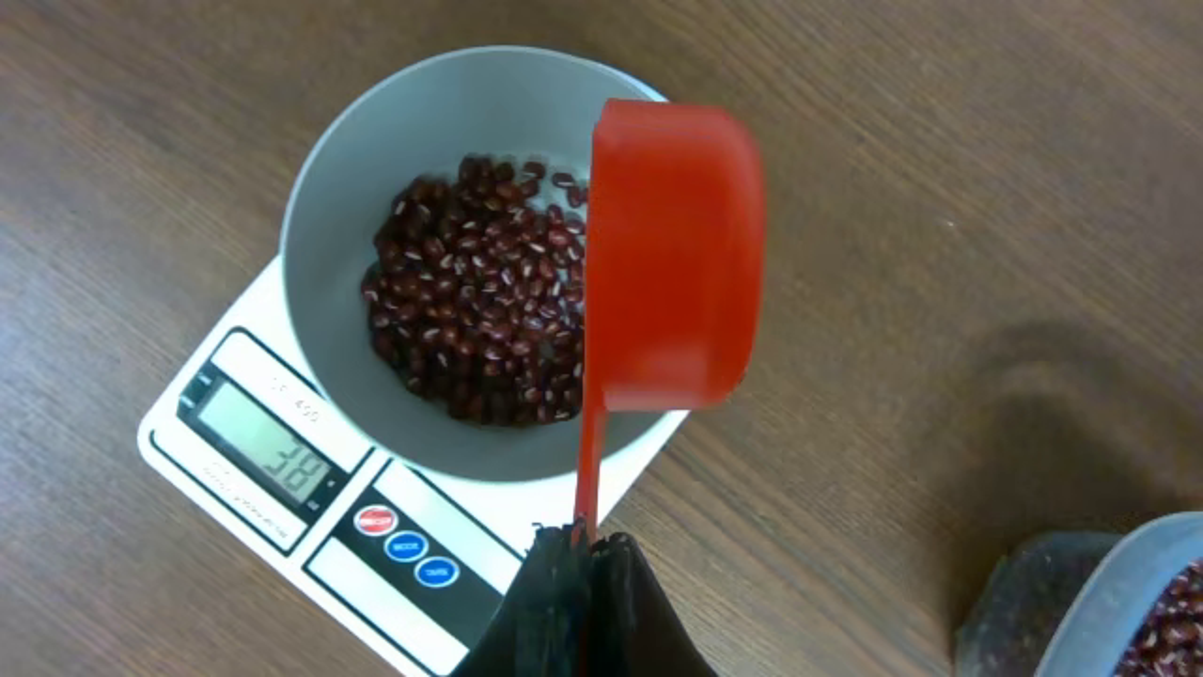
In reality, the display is 1.7 centimeters wide.
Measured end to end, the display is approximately 5.0 centimeters.
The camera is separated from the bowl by 18.4 centimeters.
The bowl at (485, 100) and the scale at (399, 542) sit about 15.5 centimeters from each other.
